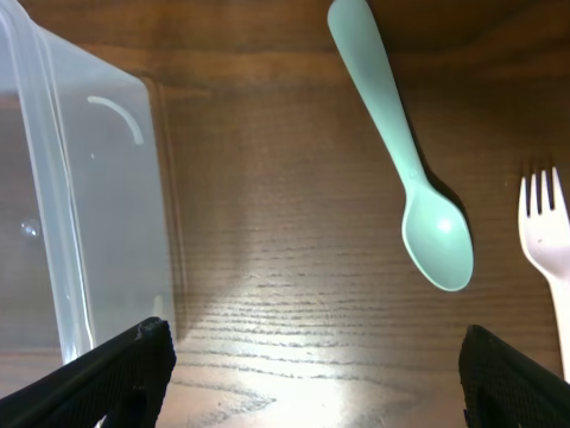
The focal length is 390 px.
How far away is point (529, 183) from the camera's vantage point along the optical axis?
192mm

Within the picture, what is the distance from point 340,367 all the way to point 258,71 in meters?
0.174

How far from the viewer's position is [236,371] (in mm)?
237

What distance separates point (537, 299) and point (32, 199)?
0.297 meters

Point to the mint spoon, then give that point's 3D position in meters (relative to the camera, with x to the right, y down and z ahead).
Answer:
[410, 178], at (0.064, -0.018, 0.194)

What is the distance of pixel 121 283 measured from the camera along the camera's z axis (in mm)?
239

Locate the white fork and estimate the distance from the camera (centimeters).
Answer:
[552,262], 19.2 centimeters

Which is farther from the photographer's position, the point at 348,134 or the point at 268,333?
the point at 268,333

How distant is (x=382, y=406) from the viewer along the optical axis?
22.5cm

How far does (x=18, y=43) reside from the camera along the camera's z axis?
0.422ft

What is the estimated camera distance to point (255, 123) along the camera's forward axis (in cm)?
21.2

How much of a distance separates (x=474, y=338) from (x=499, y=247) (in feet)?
0.449

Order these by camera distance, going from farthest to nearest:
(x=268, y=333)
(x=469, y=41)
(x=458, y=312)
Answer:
(x=268, y=333) → (x=458, y=312) → (x=469, y=41)

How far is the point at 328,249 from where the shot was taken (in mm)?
216

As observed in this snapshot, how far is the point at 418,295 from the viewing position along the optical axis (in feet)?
0.693

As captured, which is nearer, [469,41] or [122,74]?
[469,41]

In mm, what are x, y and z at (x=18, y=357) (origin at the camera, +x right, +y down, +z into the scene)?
(-172, 93, 260)

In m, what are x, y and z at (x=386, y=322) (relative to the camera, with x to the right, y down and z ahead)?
(0.058, 0.062, 0.217)

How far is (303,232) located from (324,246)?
0.047ft
